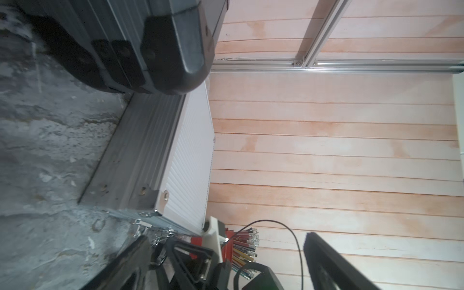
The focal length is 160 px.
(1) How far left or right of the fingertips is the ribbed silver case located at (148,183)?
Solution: 0.06 meters left
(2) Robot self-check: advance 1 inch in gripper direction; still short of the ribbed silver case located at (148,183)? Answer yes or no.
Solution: yes
